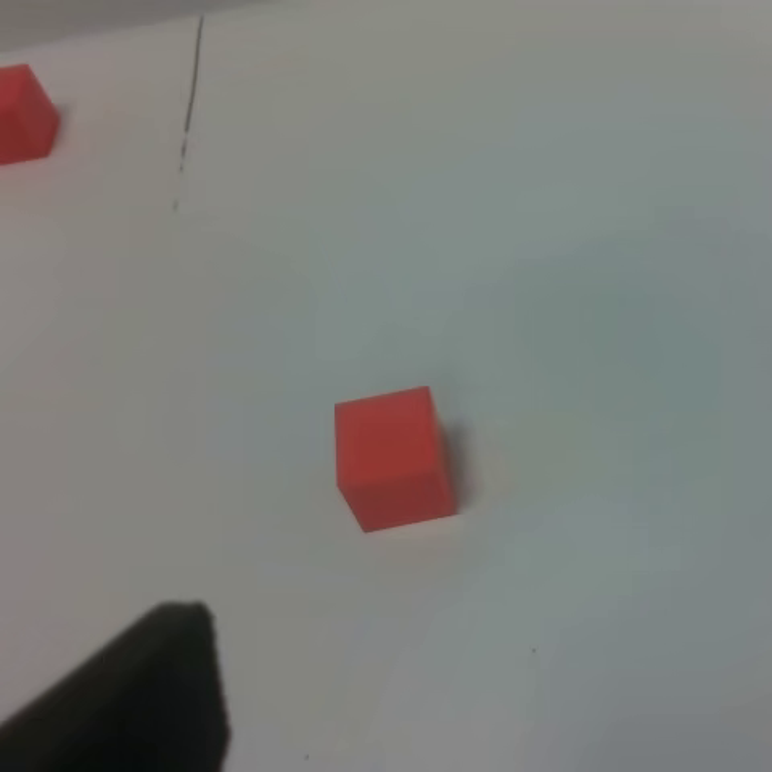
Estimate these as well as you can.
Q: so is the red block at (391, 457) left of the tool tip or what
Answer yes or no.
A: yes
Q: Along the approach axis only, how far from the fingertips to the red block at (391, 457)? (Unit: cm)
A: roughly 23.5 cm
